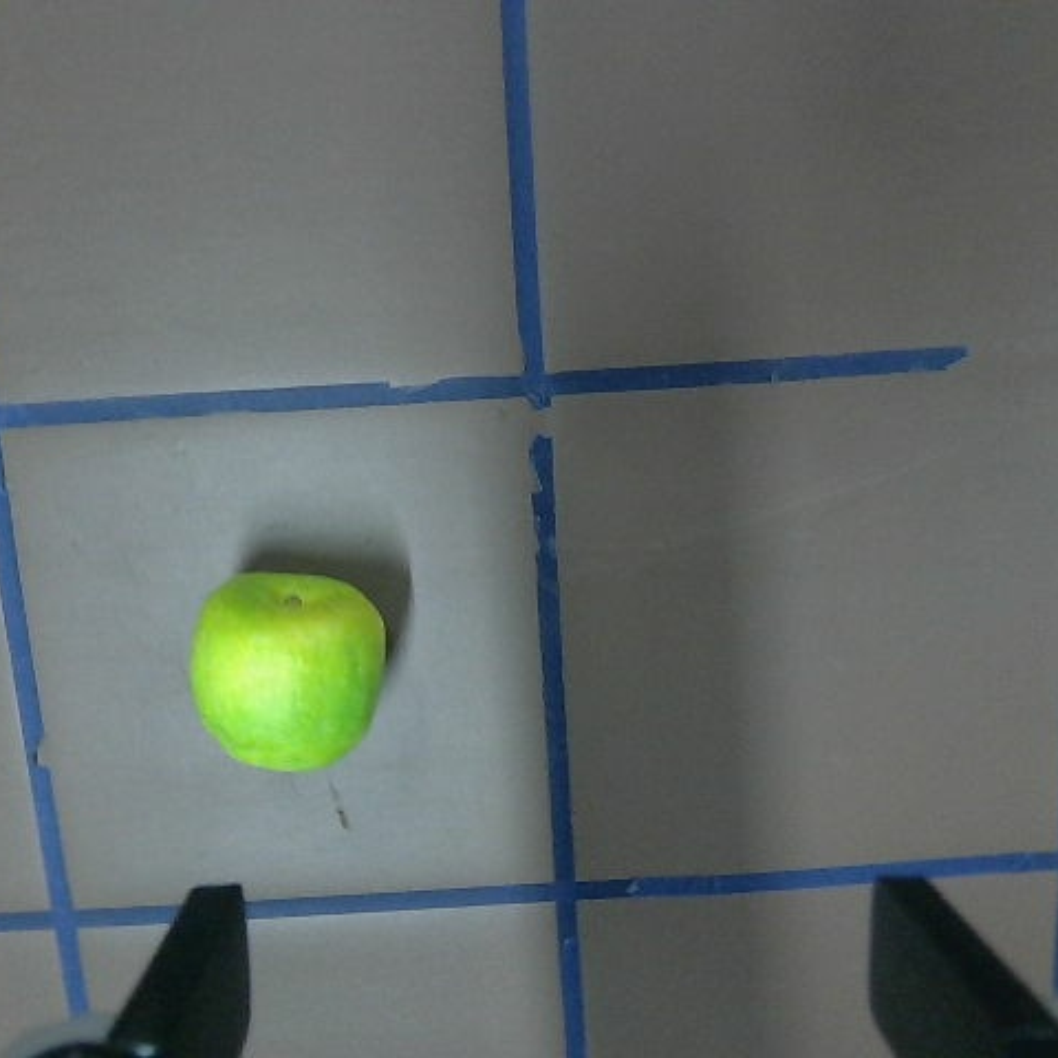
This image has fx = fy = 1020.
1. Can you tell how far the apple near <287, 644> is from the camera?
It's roughly 0.388 m from the lens.
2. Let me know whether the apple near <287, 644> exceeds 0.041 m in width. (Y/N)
Y
